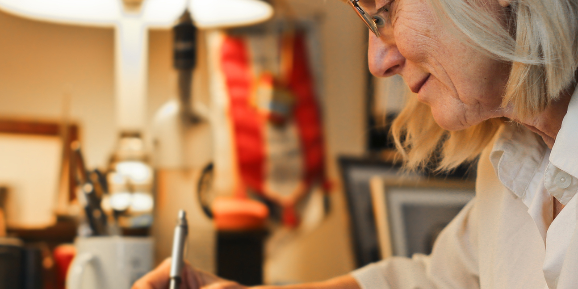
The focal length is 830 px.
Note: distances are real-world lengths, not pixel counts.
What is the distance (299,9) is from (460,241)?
90 cm

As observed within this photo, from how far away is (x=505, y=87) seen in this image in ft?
2.83

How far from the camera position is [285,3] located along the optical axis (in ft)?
6.10

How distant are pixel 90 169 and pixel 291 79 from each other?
589mm

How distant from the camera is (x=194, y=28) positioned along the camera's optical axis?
138 centimetres

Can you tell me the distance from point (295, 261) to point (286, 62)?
1.42ft

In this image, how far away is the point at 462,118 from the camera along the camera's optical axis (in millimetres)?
910

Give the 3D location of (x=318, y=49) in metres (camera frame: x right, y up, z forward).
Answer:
(0.07, 0.21, 1.86)

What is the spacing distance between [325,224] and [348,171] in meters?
0.26

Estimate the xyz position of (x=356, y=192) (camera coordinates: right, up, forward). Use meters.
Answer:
(0.13, -0.09, 1.58)

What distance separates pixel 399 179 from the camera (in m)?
1.57

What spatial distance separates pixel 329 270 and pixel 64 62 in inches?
27.3

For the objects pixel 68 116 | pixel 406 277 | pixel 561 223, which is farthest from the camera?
pixel 68 116

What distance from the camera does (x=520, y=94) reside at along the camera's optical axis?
84 cm

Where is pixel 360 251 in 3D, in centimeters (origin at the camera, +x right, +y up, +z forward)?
(14, -20, 155)

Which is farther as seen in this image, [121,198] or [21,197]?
[21,197]

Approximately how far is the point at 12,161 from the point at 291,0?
0.71 meters

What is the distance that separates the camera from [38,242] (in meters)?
1.45

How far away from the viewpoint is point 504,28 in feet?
2.73

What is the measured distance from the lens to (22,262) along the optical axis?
128cm

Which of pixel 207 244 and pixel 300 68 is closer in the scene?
pixel 207 244

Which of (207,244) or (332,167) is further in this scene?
(332,167)

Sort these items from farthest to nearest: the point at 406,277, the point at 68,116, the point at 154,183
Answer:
the point at 68,116 > the point at 154,183 > the point at 406,277
